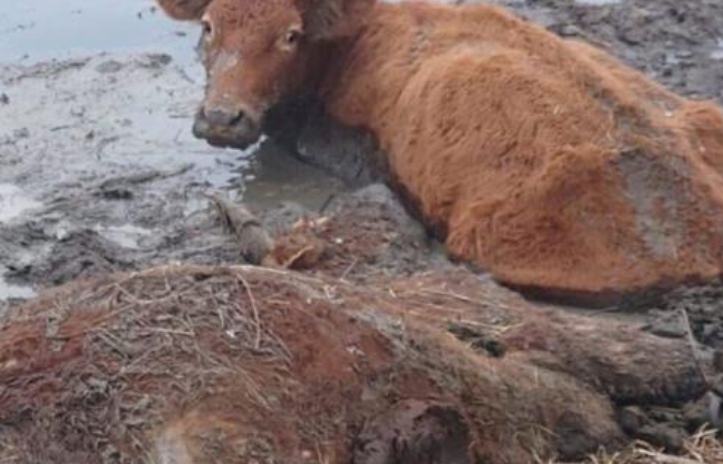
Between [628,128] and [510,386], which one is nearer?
[510,386]

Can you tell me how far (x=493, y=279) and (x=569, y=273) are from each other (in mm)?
360

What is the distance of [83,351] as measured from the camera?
4896 mm

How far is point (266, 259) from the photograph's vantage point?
23.8ft

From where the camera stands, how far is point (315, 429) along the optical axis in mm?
4852

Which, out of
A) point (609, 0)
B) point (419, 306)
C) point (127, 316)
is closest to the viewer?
point (127, 316)

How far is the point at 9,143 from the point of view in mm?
10218

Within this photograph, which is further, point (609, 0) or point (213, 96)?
point (609, 0)

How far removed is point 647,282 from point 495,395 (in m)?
1.74

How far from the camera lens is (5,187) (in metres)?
9.53

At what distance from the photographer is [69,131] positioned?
10395 millimetres

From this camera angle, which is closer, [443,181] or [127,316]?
[127,316]

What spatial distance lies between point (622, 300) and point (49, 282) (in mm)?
3025

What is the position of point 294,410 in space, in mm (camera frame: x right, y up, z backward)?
(-212, -566, -4852)

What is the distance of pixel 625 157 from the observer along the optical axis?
276 inches

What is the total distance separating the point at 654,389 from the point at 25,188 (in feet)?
16.0

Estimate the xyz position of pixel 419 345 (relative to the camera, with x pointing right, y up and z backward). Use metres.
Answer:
(0.20, -0.39, -5.26)

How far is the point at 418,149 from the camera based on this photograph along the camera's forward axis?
319 inches

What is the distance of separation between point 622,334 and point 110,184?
425 cm

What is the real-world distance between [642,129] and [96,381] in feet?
10.9

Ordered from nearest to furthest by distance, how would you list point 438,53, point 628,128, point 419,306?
point 419,306 → point 628,128 → point 438,53

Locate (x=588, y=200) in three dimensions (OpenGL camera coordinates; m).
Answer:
(1.04, 0.14, -7.02)

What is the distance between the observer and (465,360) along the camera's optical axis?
5384 mm
